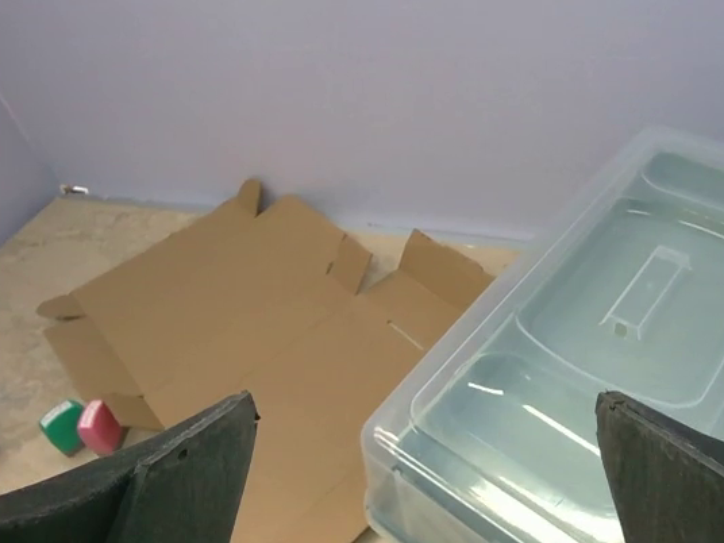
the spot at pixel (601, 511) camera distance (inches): 11.0
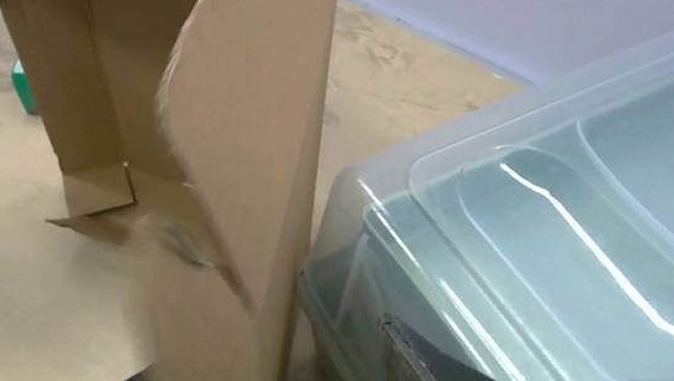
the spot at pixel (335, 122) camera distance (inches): 22.2
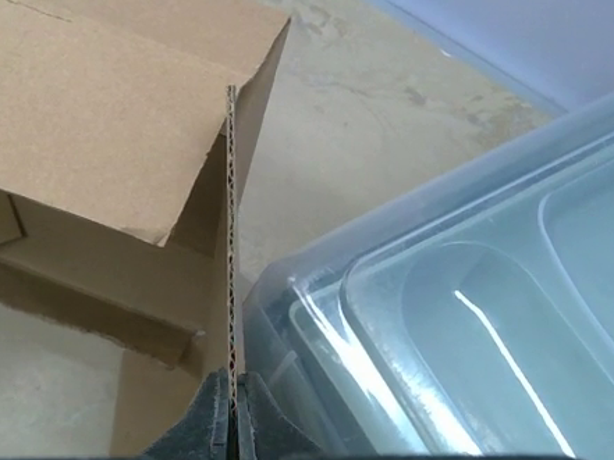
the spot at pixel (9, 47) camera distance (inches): 6.5
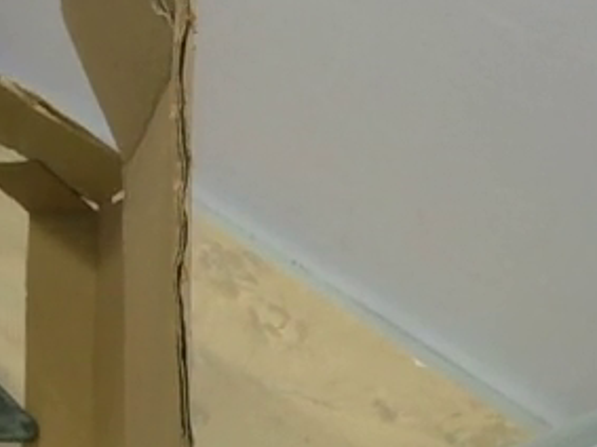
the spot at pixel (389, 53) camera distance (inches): 29.5
